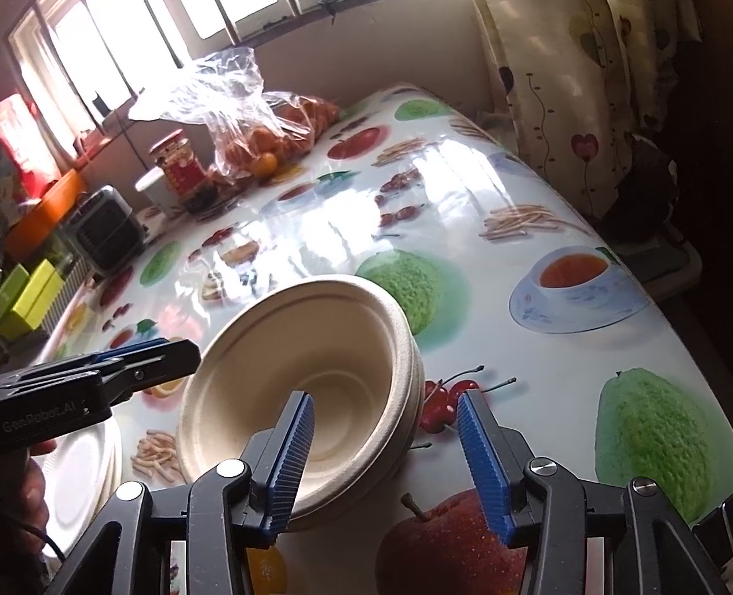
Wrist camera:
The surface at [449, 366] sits 197 millimetres from the camera.
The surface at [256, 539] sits 63 millimetres from the camera.
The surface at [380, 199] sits 347 millimetres from the camera.
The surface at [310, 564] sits 145 millimetres from the camera.
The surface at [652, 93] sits 501 millimetres from the camera.
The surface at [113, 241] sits 496 millimetres from the camera.
